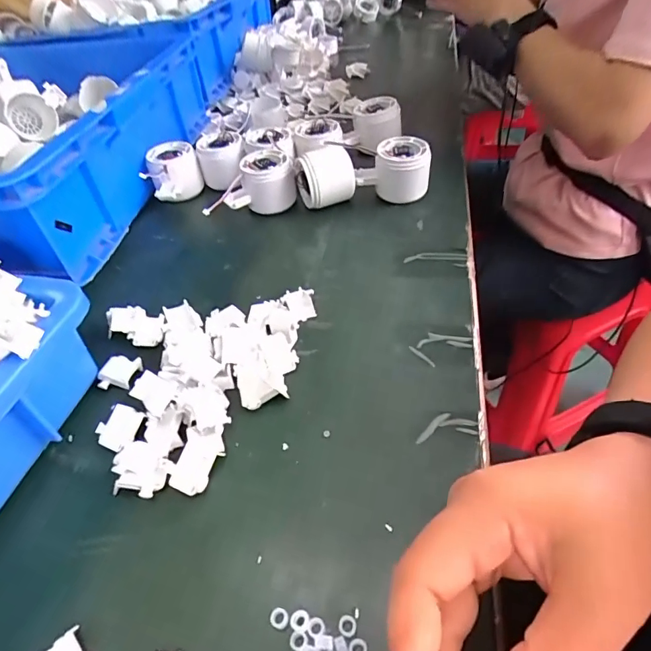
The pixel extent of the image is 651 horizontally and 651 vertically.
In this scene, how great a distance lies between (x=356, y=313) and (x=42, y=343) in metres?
0.23

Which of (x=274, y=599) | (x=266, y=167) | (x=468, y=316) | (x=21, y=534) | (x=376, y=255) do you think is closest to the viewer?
(x=274, y=599)

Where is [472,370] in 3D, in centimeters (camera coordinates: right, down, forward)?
(10.7, 3.3, 33.5)

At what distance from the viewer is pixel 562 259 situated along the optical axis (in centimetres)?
67.9

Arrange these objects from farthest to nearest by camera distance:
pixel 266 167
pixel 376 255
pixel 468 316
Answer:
pixel 266 167 > pixel 376 255 > pixel 468 316

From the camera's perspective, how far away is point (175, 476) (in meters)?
0.30

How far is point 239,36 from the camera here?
76.6 cm

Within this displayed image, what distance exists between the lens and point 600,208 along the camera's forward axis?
2.149 feet

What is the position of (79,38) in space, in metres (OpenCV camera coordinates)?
(-0.352, -0.411, 0.656)

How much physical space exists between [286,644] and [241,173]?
1.383ft

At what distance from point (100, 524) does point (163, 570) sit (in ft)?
0.18

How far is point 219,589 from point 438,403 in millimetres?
177

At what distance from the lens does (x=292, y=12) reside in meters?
0.95

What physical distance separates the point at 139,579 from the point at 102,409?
0.13m

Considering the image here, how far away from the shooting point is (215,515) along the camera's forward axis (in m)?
0.28

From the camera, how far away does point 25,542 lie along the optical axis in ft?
0.93

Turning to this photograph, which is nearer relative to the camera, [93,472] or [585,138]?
[93,472]

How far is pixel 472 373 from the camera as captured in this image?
0.33 metres

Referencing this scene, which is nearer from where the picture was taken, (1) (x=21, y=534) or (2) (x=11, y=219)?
(1) (x=21, y=534)

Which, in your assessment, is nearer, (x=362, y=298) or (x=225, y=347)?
(x=225, y=347)

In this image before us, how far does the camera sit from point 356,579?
247 millimetres

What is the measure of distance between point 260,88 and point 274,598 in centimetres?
71.9

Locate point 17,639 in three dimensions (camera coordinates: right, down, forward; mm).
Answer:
(-164, 167, 245)
